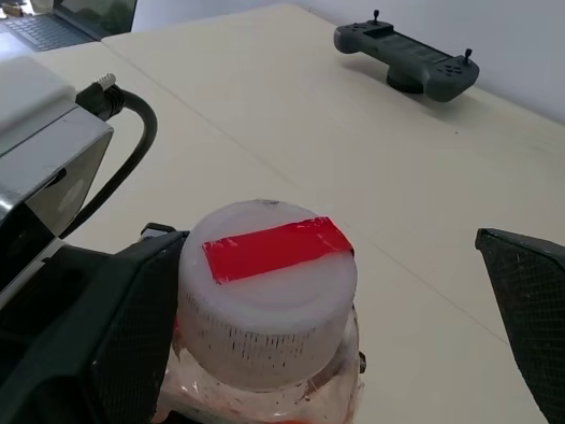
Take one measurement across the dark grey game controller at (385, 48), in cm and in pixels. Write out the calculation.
Physical size ≈ 20.6 cm
Edge pixels: (336, 28), (471, 85)
Size in pixels = √((471 − 336)² + (85 − 28)²) = 147 px
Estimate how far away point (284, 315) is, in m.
0.086
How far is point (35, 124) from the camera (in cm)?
9.7
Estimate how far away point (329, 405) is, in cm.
12.3
